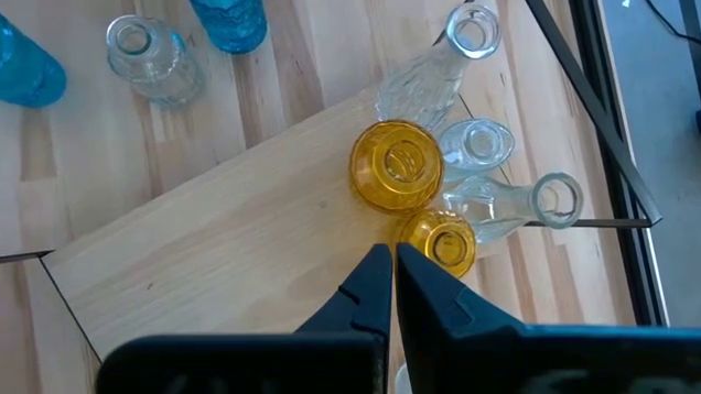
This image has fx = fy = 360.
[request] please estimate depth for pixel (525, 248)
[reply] ~0.405m.
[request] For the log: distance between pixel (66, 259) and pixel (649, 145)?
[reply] ~1.833m.
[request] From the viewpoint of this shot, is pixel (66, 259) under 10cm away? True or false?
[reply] False.
